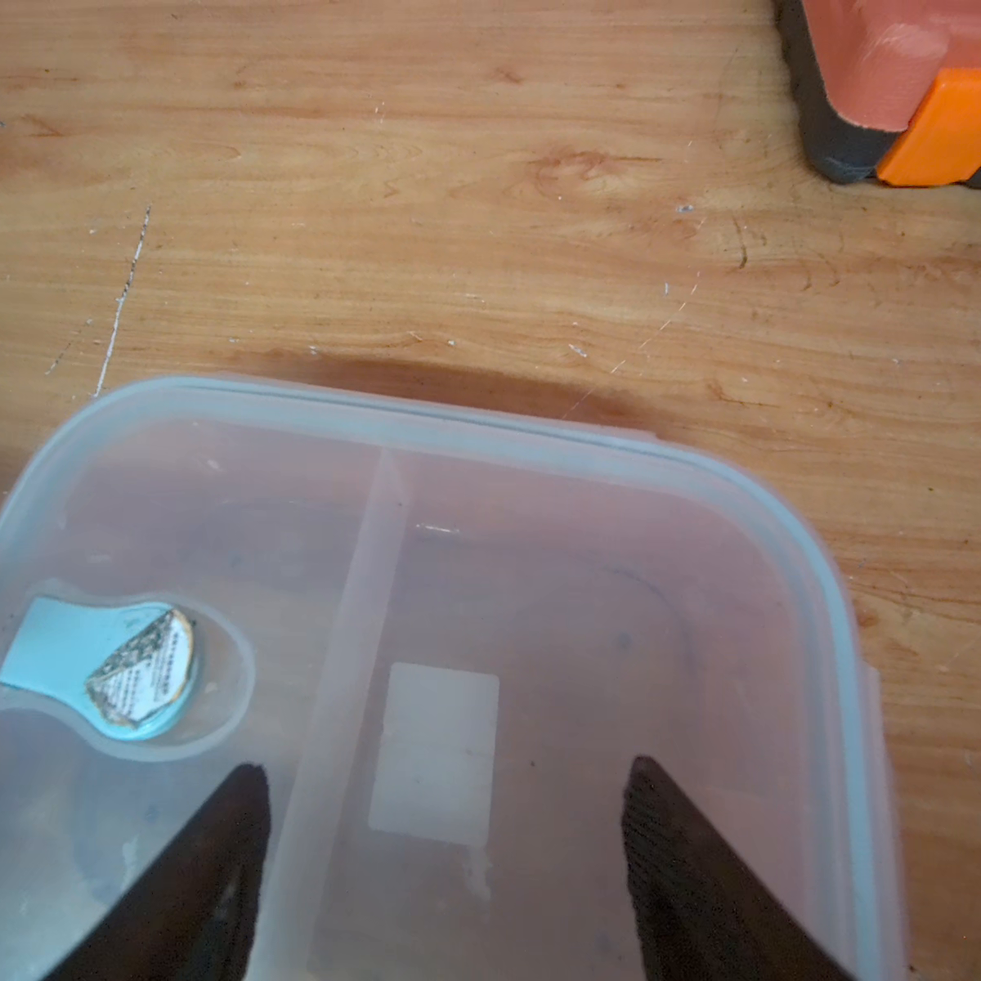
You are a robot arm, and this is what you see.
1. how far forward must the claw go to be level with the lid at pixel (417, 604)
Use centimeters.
8.7 centimeters
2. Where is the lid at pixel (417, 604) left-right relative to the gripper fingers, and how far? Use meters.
0.011 meters left
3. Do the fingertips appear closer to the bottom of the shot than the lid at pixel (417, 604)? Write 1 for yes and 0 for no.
1
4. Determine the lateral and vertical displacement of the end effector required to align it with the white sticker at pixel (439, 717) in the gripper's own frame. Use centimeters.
0.3 centimeters left / 5.2 centimeters down
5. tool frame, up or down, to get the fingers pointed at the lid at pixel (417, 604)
down
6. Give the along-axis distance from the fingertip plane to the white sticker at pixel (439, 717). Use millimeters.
61 millimeters
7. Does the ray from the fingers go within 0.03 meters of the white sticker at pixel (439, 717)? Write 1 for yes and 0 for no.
0
